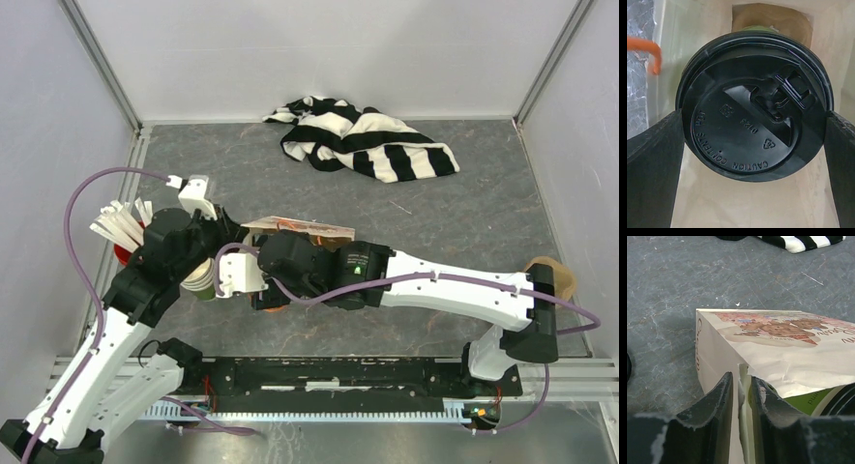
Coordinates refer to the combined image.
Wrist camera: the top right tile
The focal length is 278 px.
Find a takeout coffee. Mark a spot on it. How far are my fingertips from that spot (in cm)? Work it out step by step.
Where the fingertips would meet: pixel (754, 116), depth ≈ 15.0 cm
Takeout coffee: pixel (753, 104), depth ≈ 14.4 cm
Ahead = object depth - fingertip depth = 14.4 - 15.0 = -0.6 cm
Right of the fingertips ≈ -0.1 cm
Down from the fingertips ≈ -0.7 cm
Distance = √(ahead² + right² + down²) = √((-0.6)² + (-0.1)² + (-0.7)²) = 0.9 cm
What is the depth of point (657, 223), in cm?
10.3
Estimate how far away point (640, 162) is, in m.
0.09
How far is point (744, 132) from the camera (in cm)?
15.1
